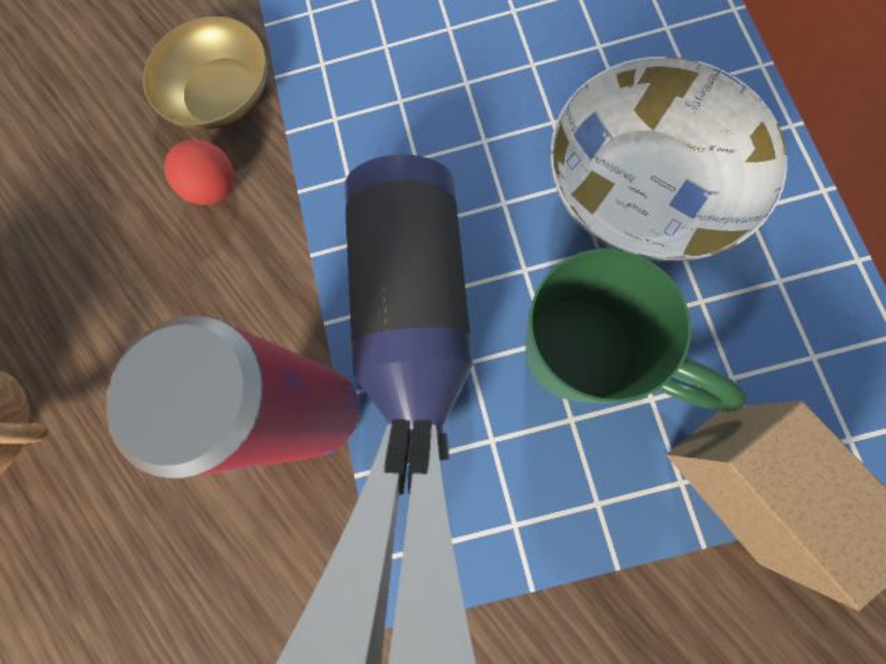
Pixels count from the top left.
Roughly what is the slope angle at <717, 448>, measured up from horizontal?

90°

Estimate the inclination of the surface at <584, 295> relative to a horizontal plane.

83°

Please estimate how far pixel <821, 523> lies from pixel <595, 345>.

5 in

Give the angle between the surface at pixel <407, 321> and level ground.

5°

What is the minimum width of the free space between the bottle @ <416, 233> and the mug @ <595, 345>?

1 in

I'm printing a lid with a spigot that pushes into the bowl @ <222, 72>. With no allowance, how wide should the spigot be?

3 in

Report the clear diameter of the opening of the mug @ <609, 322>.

3 in

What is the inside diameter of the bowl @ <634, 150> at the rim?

5 in

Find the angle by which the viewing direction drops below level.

77°

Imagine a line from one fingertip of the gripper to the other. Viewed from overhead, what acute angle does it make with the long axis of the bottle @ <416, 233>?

84°

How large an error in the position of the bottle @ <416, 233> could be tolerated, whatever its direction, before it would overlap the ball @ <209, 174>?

3 in

